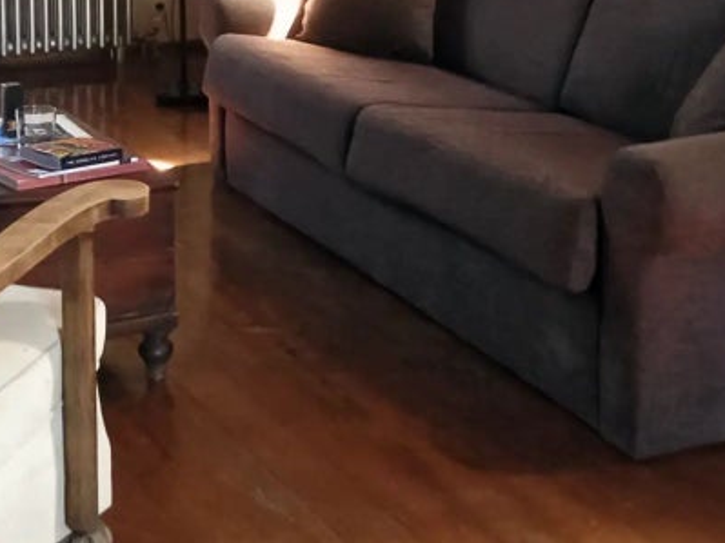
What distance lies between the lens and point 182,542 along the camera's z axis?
9.92ft

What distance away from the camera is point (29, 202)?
352cm

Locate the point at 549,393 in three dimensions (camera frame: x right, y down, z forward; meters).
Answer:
(0.37, 0.24, 3.62)

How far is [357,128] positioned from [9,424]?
67.9 inches

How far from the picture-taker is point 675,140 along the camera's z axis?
326cm

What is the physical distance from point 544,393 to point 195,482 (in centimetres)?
78

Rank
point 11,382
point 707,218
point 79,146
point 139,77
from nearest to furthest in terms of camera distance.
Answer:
point 11,382, point 707,218, point 79,146, point 139,77

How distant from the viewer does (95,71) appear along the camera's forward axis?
6.90 metres

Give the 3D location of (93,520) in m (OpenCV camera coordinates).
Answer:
(-0.43, 0.40, 2.89)

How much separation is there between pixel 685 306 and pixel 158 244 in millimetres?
1097

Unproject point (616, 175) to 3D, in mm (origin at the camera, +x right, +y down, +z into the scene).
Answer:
(452, -171, 3234)

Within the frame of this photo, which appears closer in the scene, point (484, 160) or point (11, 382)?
point (11, 382)

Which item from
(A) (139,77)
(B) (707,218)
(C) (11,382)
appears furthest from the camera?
(A) (139,77)

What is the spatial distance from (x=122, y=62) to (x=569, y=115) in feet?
10.3

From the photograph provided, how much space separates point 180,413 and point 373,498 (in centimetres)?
54

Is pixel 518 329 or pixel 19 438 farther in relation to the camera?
pixel 518 329

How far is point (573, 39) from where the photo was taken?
4379mm

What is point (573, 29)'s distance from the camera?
173 inches

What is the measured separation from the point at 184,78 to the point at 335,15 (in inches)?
60.7

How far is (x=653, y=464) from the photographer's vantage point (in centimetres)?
335

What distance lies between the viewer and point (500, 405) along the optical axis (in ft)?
11.9

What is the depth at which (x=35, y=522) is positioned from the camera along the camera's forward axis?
277cm
